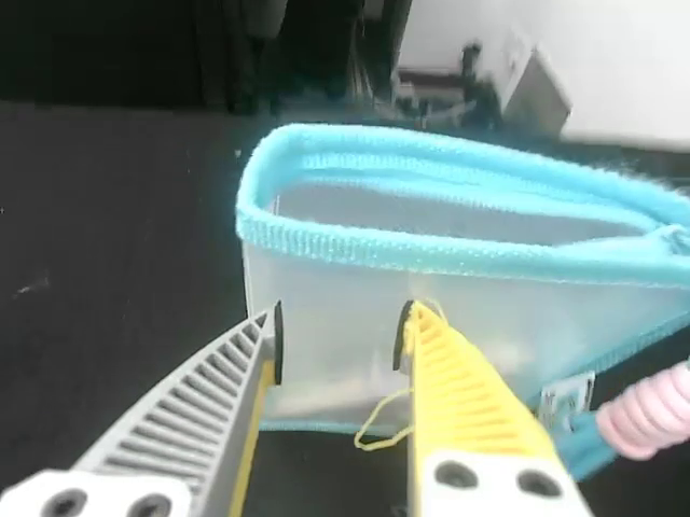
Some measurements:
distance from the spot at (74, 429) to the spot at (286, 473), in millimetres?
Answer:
That's roughly 123 mm.
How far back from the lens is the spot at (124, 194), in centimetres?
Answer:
About 42.0 cm from the camera.
